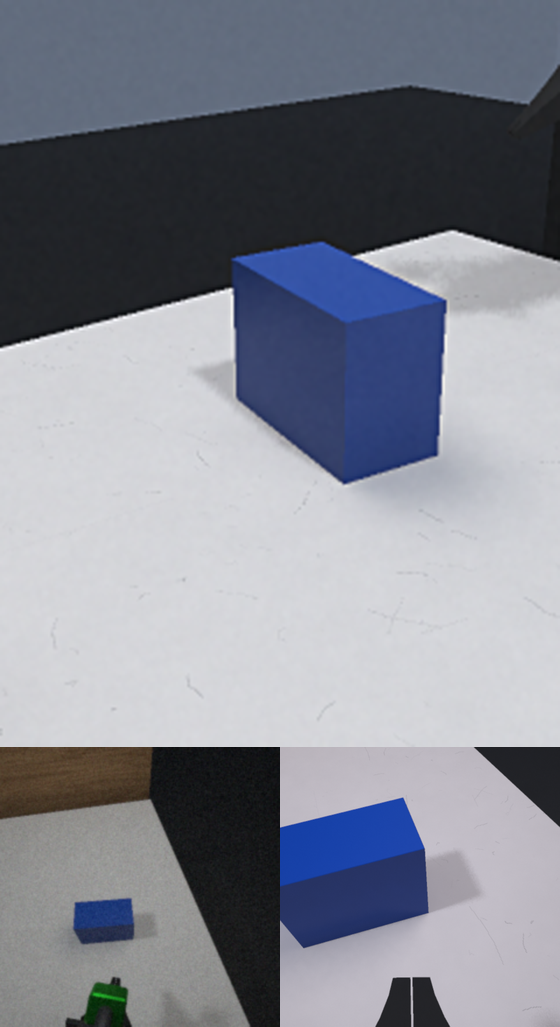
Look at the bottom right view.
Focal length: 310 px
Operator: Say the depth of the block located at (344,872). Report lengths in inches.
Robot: 8.5 in
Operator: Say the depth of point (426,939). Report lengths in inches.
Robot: 11.0 in
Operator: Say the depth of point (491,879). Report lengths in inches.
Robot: 12.3 in
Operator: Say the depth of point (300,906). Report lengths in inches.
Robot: 9.1 in
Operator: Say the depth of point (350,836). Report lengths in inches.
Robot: 9.1 in
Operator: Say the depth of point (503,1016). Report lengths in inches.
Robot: 9.4 in
